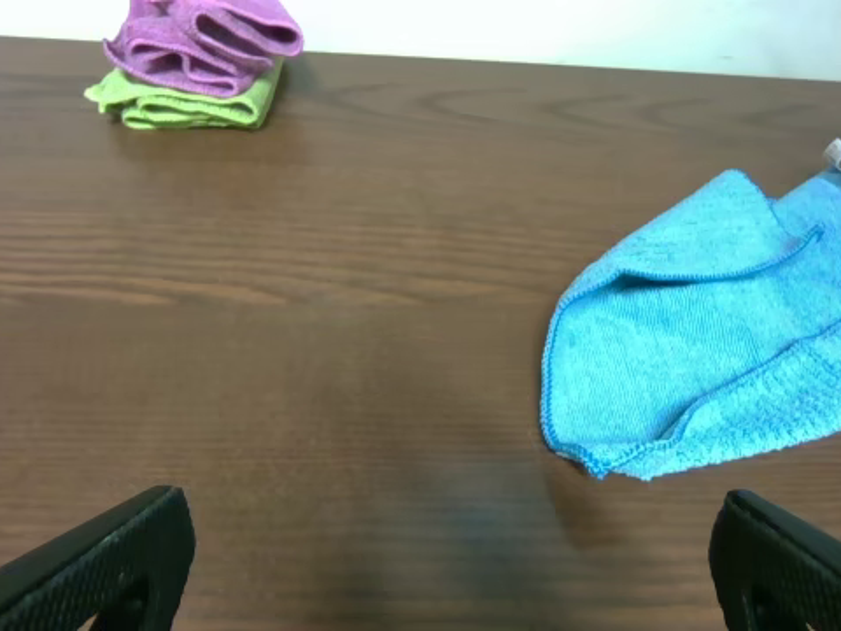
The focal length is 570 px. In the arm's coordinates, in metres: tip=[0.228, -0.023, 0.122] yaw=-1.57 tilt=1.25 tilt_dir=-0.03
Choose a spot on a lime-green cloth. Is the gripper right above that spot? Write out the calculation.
Lime-green cloth: pixel (153, 107)
Spot straight below the gripper: below the picture
Offset right in the picture ~ -0.209 m
Offset up in the picture ~ 0.361 m
Picture right, in the arm's axes = (cos(yaw), sin(yaw)) = (cos(-1.57), sin(-1.57)) = (0.001, -1.000)
Picture up, in the arm's axes = (-sin(yaw), cos(yaw)) = (1.000, 0.001)
Move = offset right * picture right + offset up * picture up = -0.209 * (0.001, -1.000) + 0.361 * (1.000, 0.001) = (0.361, 0.209) m
Target = tip + move = (0.228, -0.023) + (0.361, 0.209) = (0.589, 0.186) m
Distance to move = sqrt(0.361**2 + 0.209**2) = 0.417 m
Lined up (within 0.02 m)? 0.417 >= 0.02, so no
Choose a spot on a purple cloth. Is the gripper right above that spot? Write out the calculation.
Purple cloth: pixel (246, 28)
Spot straight below the gripper: below the picture
Offset right in the picture ~ -0.141 m
Offset up in the picture ~ 0.393 m
Picture right, in the arm's axes = (cos(yaw), sin(yaw)) = (cos(-1.57), sin(-1.57)) = (0.001, -1.000)
Picture up, in the arm's axes = (-sin(yaw), cos(yaw)) = (1.000, 0.001)
Move = offset right * picture right + offset up * picture up = -0.141 * (0.001, -1.000) + 0.393 * (1.000, 0.001) = (0.393, 0.141) m
Target = tip + move = (0.228, -0.023) + (0.393, 0.141) = (0.621, 0.118) m
Distance to move = sqrt(0.393**2 + 0.141**2) = 0.418 m
Lined up (within 0.02 m)? 0.418 >= 0.02, so no
